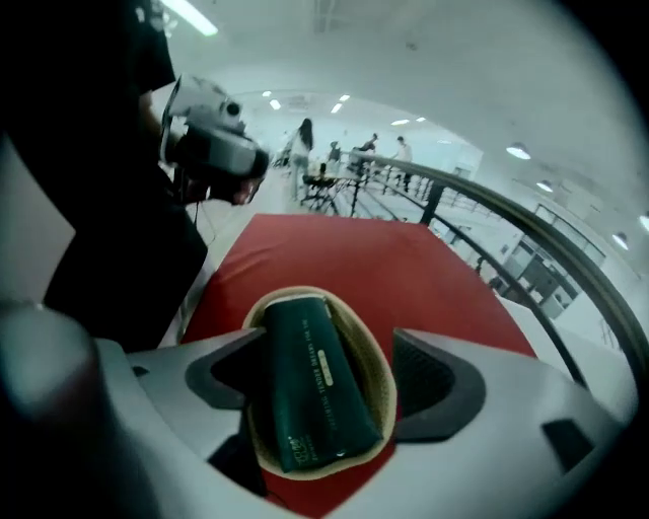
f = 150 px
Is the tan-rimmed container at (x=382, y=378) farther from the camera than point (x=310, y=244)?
no
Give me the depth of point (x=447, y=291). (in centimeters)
Looks like 34.6 cm.
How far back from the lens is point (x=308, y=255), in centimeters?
Close to 41.2 cm.
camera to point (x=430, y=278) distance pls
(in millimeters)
About 383 mm.
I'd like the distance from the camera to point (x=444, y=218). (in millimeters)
Close to 697 mm.
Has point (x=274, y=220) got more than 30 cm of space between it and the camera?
yes
